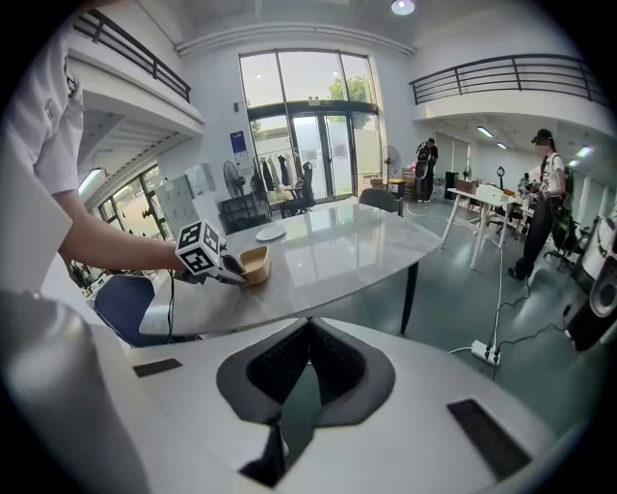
Looking through the camera, the spot at pixel (x=224, y=144) is about 8.4 feet away.
From the viewpoint of this photo, the spot at pixel (x=224, y=182) is 9.6 feet away.
The spot at pixel (x=309, y=153) lies at roughly 11.0 feet from the camera.
Of the spot at pixel (x=185, y=153) and the spot at pixel (x=248, y=289), the shallower in depth is the spot at pixel (x=248, y=289).
